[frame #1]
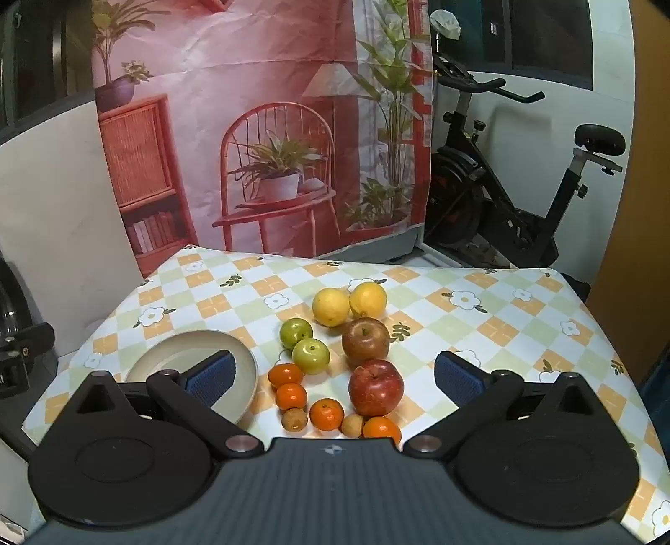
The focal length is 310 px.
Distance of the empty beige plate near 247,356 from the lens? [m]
0.398 m.

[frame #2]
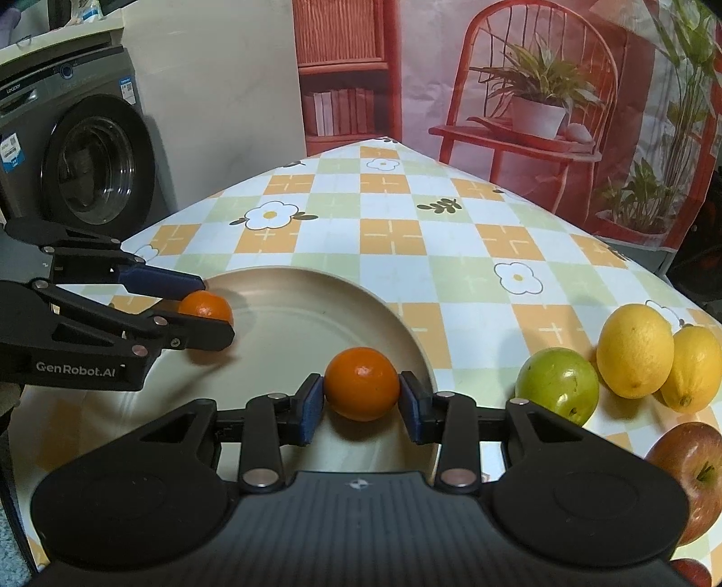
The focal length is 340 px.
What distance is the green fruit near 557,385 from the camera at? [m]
0.138 m.

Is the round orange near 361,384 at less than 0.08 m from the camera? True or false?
False.

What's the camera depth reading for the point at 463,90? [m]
0.595 m.

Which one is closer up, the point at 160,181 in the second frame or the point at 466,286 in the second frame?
The point at 466,286 in the second frame.

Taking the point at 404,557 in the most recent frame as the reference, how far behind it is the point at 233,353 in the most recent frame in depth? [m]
0.160 m.

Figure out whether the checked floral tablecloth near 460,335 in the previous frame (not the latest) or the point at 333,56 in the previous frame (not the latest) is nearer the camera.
The checked floral tablecloth near 460,335 in the previous frame (not the latest).

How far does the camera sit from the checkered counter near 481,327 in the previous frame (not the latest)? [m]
0.450 m.

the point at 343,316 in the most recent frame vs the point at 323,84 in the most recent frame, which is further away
The point at 323,84 in the most recent frame.

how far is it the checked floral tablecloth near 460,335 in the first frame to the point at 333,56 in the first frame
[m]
0.966 m.

